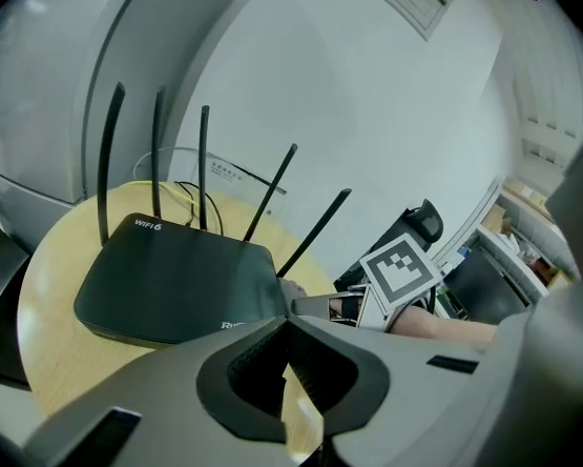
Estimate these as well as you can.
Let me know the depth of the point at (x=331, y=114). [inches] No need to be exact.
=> 16 inches
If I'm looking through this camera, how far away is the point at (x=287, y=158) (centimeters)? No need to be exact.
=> 23 centimeters
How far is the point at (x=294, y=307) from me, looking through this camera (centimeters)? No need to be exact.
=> 23 centimeters
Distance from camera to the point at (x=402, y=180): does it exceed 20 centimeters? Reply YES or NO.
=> YES
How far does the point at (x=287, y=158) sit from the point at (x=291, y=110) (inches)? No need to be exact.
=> 12 inches
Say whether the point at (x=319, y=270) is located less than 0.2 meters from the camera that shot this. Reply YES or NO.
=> NO
